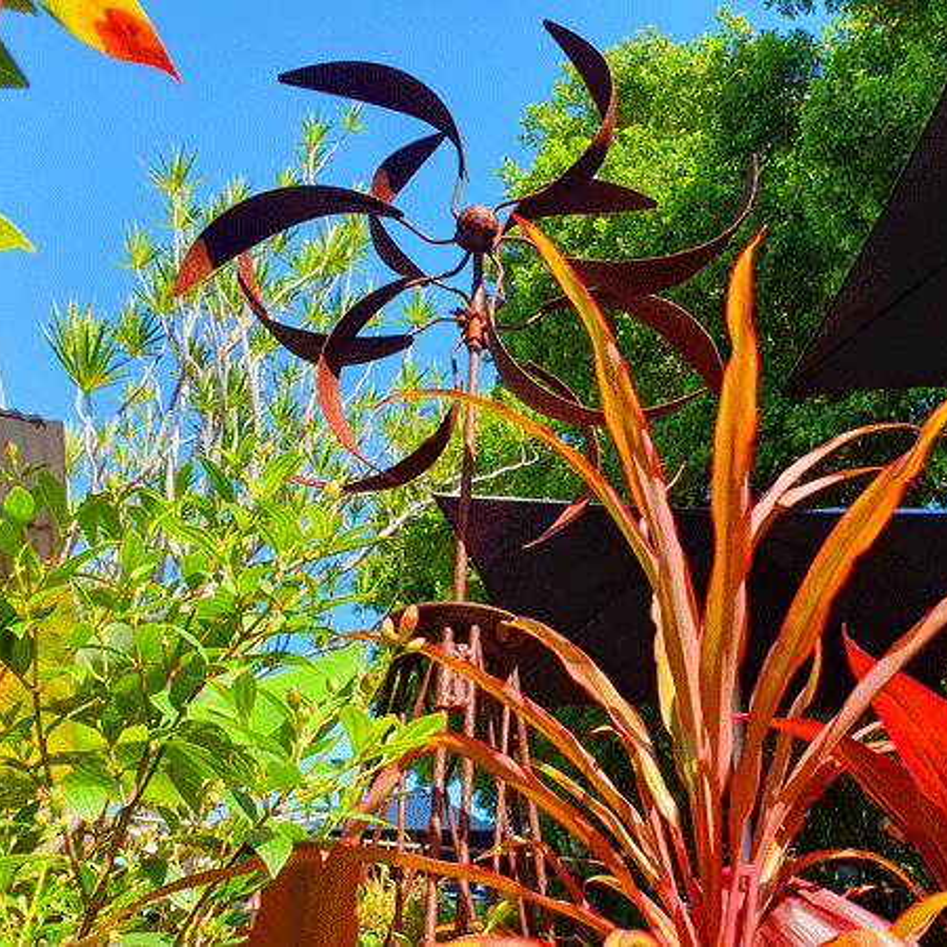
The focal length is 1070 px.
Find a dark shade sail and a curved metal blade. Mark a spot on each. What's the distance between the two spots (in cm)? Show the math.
Dark shade sail: pixel (619, 592), depth: about 386.4 cm
Curved metal blade: pixel (268, 224), depth: about 190.1 cm
Difference in the image plane: about 113.6 cm
Depth difference = 386.4 - 190.1 = 196.3 cm
Distance = sqrt(difference in the image plane^2 + depth difference^2) = sqrt(113.6^2 + 196.3^2) = 226.8 cm
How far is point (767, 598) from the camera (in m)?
4.04
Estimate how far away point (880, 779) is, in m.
1.34
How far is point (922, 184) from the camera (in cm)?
255.7
